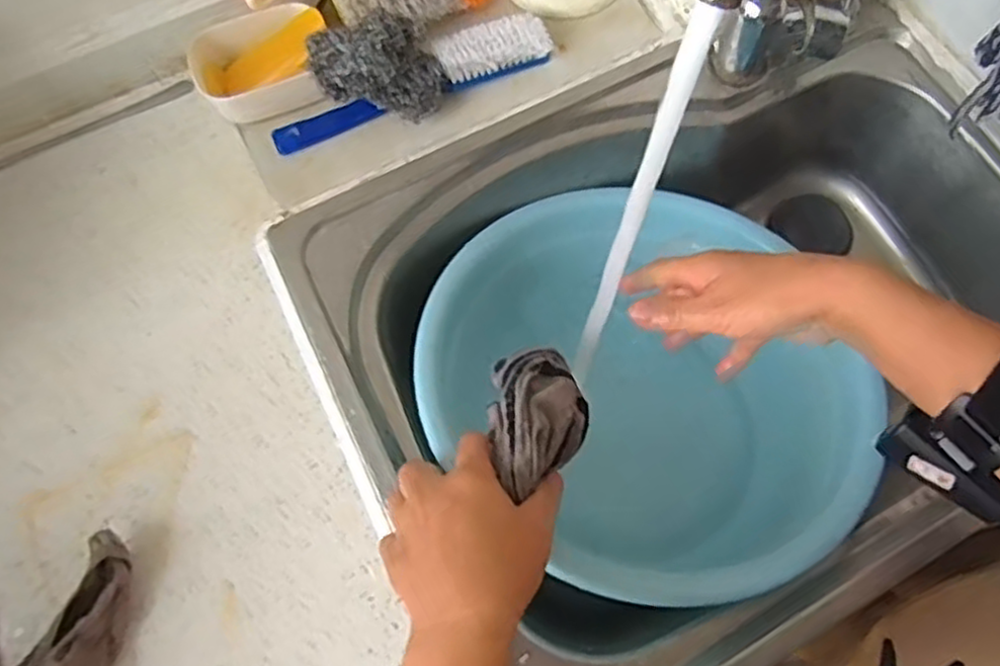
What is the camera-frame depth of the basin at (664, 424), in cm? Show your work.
Edges: (415, 395), (888, 395)
Real size parallel to the image plane ≈ 38.2 cm
Apparent size = 888 - 415 = 473 px
Focal length ≈ 720 px
Depth = focal length × real size / apparent size = 720 × 38.2 / 473 = 58.1 cm
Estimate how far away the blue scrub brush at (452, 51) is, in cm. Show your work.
Edges: (272, 133), (547, 33)
Real size parallel to the image plane ≈ 23.5 cm
Apparent size = √((547 - 272)² + (133 - 33)²) = 293 px
Depth = focal length × real size / apparent size = 720 × 23.5 / 293 = 57.7 cm
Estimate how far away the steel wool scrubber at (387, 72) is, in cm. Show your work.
Edges: (308, 70), (443, 70)
Real size parallel to the image plane ≈ 10.4 cm
Apparent size = 443 - 308 = 135 px
Depth = focal length × real size / apparent size = 720 × 10.4 / 135 = 55.5 cm
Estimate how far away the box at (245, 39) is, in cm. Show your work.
Edges: (189, 73), (311, 74)
Real size parallel to the image plane ≈ 9.6 cm
Apparent size = √((311 - 189)² + (74 - 73)²) = 122 px
Depth = focal length × real size / apparent size = 720 × 9.6 / 122 = 56.7 cm
